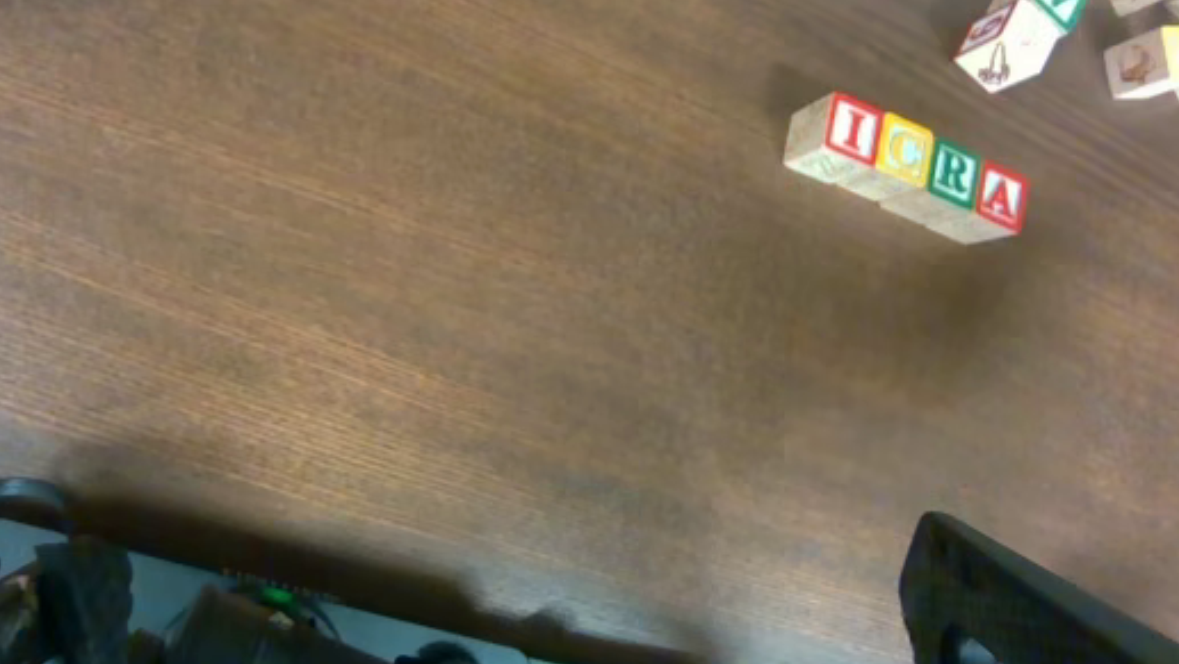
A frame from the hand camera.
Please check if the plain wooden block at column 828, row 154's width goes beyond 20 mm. yes
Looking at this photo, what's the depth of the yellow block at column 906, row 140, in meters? I'd estimate 0.354 m.
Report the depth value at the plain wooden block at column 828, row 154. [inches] Roughly 13.7 in from the viewpoint.
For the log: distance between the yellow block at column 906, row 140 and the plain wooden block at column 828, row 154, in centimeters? Approximately 4.2 cm.
